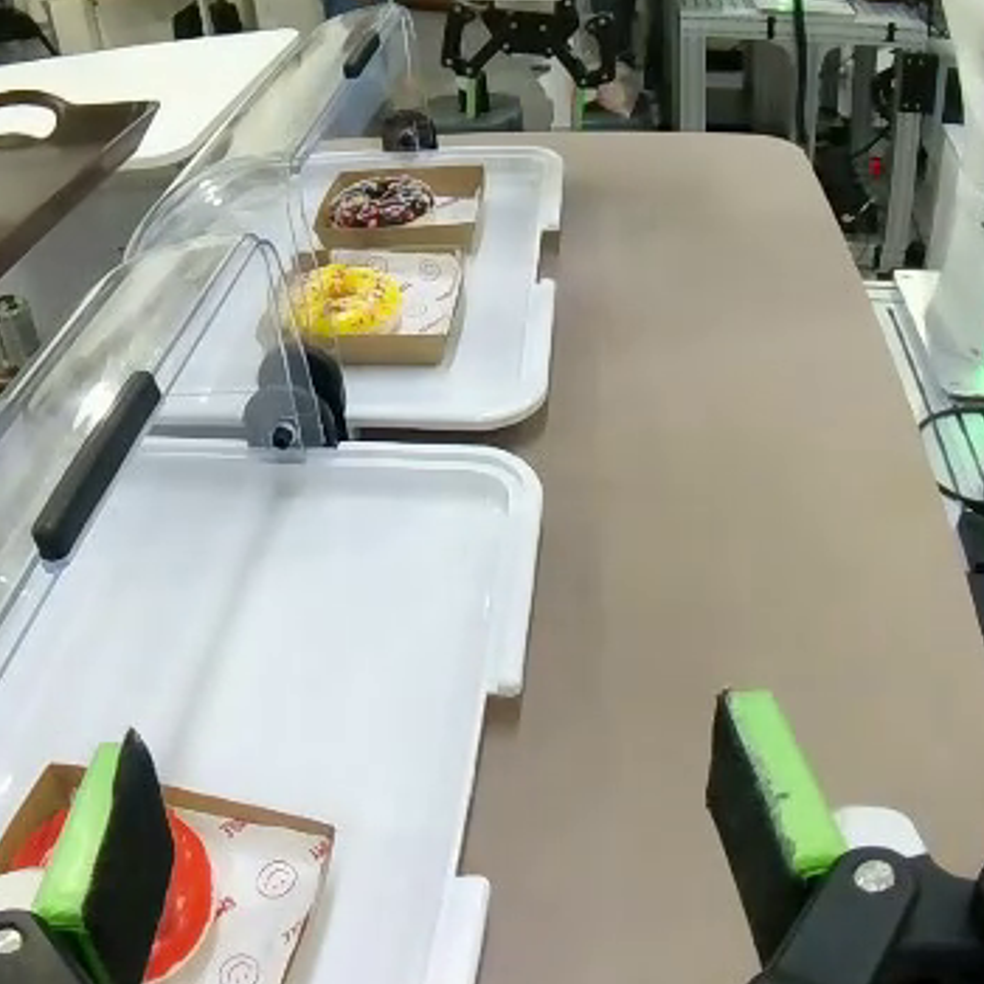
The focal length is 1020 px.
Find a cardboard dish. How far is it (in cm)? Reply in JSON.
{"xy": [448, 229], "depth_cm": 83.5}
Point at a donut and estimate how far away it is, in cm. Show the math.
Location: (392, 201)
Edge pixels: (335, 207), (435, 196)
Span in the image = √((435 − 335)² + (207 − 196)²) = 101 px
Real span ≈ 8.9 cm
Depth = focal length × real span / span in the image = 1020 × 8.9 / 101 = 89.9 cm
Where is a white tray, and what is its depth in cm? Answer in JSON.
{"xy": [212, 625], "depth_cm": 54.1}
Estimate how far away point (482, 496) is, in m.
0.592
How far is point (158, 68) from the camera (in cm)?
152.7
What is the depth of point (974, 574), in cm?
66.4
